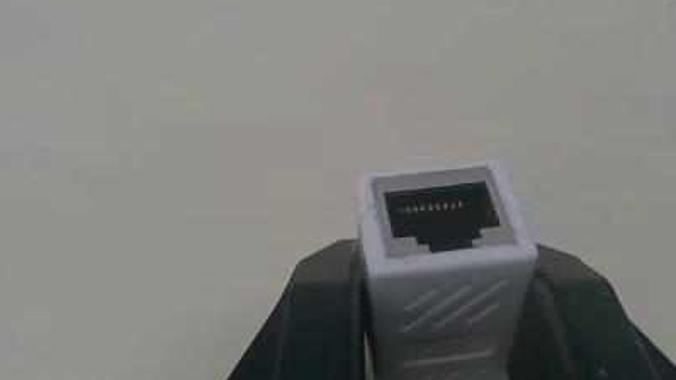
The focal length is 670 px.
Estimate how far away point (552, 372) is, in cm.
7.1
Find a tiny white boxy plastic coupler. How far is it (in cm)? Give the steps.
Pixel: (445, 284)
Opposite edges: (369, 297), (528, 282)
Apparent span = √((528 - 369)² + (297 - 282)²) = 160 px
Real span ≈ 1.9 cm
Depth = focal length · real span / apparent span = 670 · 1.9 / 160 = 8.0 cm
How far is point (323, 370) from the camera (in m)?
0.065
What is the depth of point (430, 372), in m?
0.092
